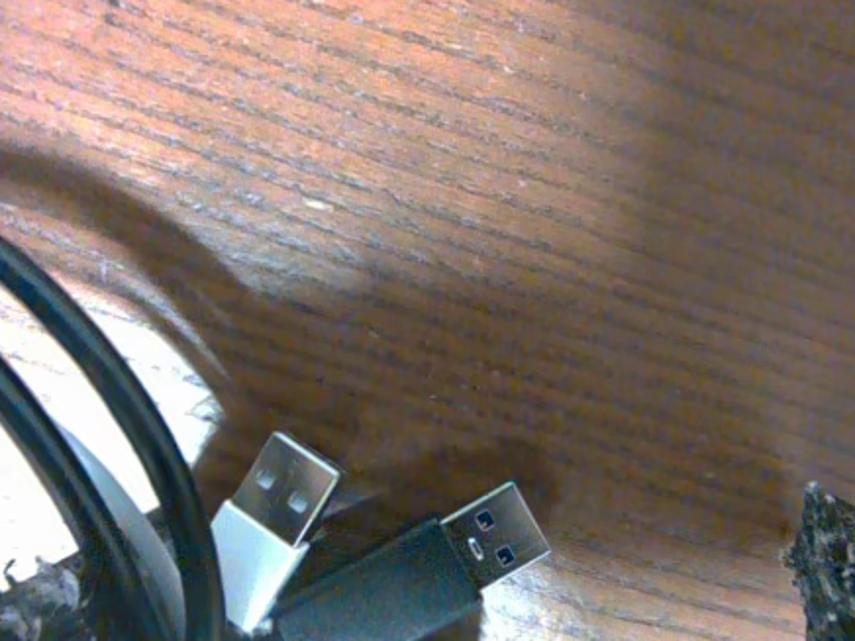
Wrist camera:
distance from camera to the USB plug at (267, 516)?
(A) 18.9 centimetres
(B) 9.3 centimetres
B
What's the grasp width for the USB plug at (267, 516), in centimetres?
1.4 centimetres
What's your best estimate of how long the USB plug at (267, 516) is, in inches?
1.0 inches
